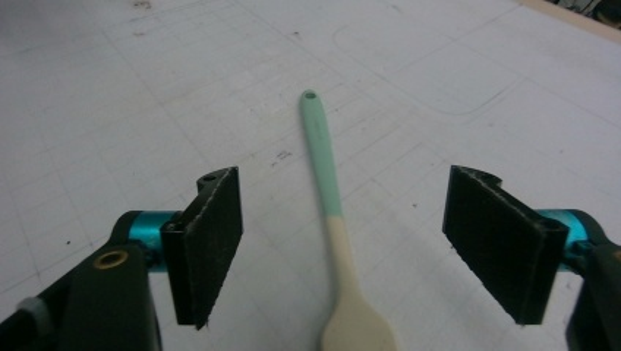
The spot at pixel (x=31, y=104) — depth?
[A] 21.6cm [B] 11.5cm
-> A
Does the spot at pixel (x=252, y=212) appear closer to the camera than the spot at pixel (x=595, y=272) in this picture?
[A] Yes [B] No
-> B
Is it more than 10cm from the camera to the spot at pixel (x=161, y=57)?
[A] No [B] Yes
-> B
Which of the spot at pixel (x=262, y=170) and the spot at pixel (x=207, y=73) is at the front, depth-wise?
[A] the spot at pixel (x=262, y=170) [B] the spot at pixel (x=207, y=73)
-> A
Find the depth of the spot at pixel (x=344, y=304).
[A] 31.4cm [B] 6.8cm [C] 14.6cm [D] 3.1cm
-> C
